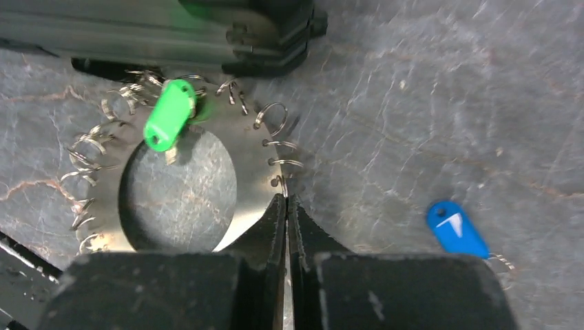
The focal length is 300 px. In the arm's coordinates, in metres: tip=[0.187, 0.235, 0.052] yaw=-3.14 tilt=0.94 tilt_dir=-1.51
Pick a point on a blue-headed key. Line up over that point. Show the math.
Blue-headed key: at (449, 223)
Going straight down, the gripper lands at: (293, 195)
Gap right in the image ≈ 0.096 m
Gap up in the image ≈ -0.017 m
Image right, in the arm's axes = (cos(yaw), sin(yaw)) = (cos(-3.14), sin(-3.14)) = (-1.000, -0.002)
Image up, in the arm's axes = (-sin(yaw), cos(yaw)) = (0.002, -1.000)
Move = gap right × image right + gap up × image up = 0.096 × (-1.000, -0.002) + (-0.017) × (0.002, -1.000) = (-0.096, 0.017) m
Target = tip + move = (0.187, 0.235) + (-0.096, 0.017) = (0.091, 0.252) m
Distance to move = √((-0.096)² + 0.017²) = 0.097 m
Lined up before the move (within 0.02 m)? 0.097 ≥ 0.02, so no
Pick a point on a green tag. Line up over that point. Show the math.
Green tag: at (173, 110)
Going straight down, the gripper lands at: (293, 195)
Gap right in the image ≈ -0.069 m
Gap up in the image ≈ 0.050 m
Image right, in the arm's axes = (cos(yaw), sin(yaw)) = (cos(-3.14), sin(-3.14)) = (-1.000, -0.002)
Image up, in the arm's axes = (-sin(yaw), cos(yaw)) = (0.002, -1.000)
Move = gap right × image right + gap up × image up = -0.069 × (-1.000, -0.002) + 0.050 × (0.002, -1.000) = (0.069, -0.050) m
Target = tip + move = (0.187, 0.235) + (0.069, -0.050) = (0.256, 0.185) m
Distance to move = √(0.069² + (-0.050)²) = 0.085 m
Lined up before the move (within 0.02 m)? 0.085 ≥ 0.02, so no
